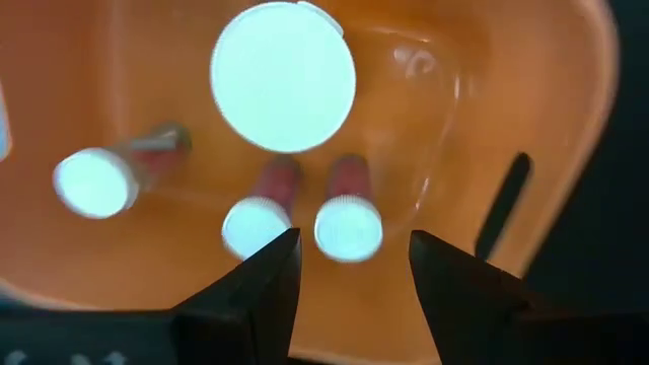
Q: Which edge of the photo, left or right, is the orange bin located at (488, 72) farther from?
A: Left.
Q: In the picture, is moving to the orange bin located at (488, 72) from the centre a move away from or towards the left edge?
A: Away from.
